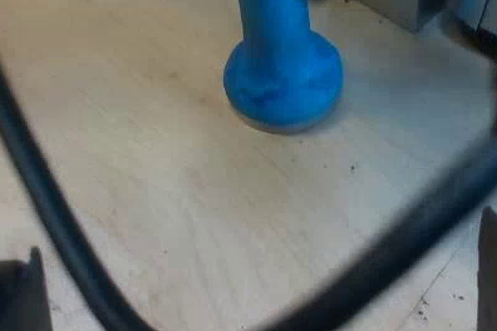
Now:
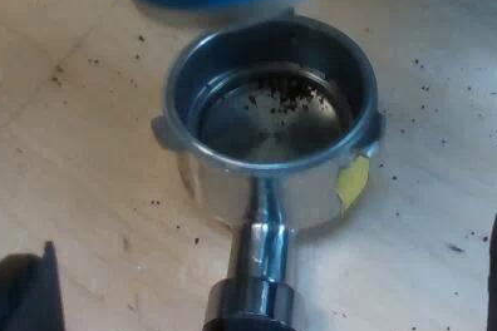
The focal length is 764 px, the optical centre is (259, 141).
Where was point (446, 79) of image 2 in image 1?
out of view
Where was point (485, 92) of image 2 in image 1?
out of view
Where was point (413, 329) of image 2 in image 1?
out of view
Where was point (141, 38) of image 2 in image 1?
out of view
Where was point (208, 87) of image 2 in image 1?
out of view
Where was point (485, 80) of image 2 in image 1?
out of view
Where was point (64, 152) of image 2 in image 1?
out of view
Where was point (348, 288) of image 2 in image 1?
out of view
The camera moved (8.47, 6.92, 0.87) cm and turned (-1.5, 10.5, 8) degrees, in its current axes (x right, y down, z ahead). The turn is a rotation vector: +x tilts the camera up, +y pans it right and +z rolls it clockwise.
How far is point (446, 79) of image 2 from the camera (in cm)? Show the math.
Match in image 1: out of view, so can't triangulate
Estimated depth ≈ 26.2 cm
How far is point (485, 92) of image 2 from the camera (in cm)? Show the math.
Match in image 1: out of view, so can't triangulate
Estimated depth ≈ 25.9 cm
